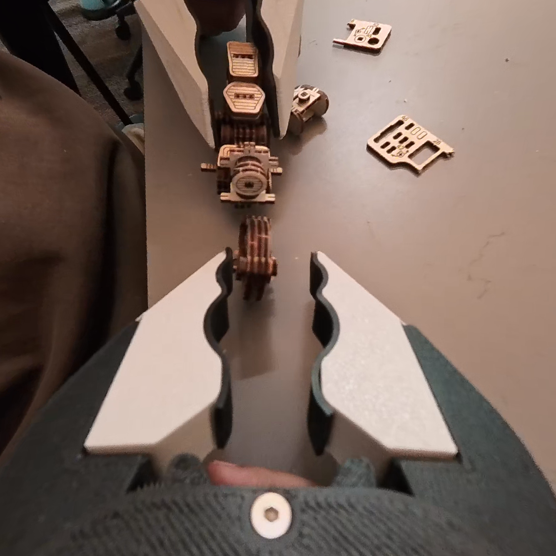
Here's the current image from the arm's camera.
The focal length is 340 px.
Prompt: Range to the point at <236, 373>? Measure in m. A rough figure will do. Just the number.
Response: 0.16

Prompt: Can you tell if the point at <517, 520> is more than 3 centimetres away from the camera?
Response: yes

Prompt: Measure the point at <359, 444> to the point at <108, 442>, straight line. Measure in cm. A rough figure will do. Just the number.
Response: 5

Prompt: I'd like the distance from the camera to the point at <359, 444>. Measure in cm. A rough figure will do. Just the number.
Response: 7

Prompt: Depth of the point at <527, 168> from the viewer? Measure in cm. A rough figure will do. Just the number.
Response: 17

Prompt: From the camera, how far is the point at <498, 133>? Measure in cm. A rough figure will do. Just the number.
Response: 18

